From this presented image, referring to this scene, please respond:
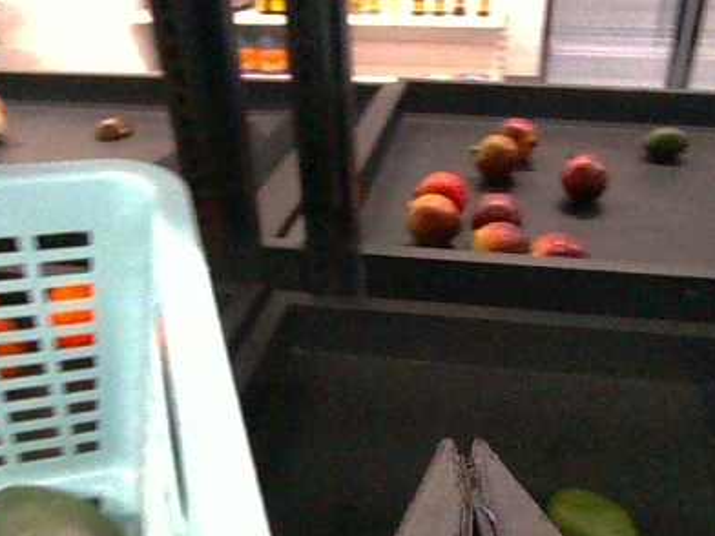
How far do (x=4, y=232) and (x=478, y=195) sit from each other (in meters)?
0.924

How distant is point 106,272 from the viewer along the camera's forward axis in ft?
1.184

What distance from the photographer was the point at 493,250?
95.2 cm

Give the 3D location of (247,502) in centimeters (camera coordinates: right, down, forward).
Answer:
(-3.2, 6.9, 21.2)

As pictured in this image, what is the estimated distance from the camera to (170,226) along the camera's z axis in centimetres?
31.7

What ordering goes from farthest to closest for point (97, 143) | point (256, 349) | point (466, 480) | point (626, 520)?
point (97, 143), point (256, 349), point (626, 520), point (466, 480)

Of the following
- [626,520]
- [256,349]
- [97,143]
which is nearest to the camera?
[626,520]

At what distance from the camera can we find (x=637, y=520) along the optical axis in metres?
0.634

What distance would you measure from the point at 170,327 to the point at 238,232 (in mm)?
628

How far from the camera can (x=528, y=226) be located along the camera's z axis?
3.606 feet

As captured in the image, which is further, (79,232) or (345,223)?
(345,223)

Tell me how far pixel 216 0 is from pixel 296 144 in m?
0.168

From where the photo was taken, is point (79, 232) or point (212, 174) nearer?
point (79, 232)

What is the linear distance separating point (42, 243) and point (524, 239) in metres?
0.705

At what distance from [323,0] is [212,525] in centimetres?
62.0

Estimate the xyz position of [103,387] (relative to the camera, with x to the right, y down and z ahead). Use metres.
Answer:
(-0.136, 0.064, 0.391)

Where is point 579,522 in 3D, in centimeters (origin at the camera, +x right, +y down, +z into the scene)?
(18.4, 21.1, 58.6)

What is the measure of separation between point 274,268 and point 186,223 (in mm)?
647

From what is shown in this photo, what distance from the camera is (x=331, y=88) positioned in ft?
2.493

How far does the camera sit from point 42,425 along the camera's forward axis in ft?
1.285

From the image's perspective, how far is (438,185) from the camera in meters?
1.077

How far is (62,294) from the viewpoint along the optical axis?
37.2cm

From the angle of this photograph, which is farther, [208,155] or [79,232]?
[208,155]
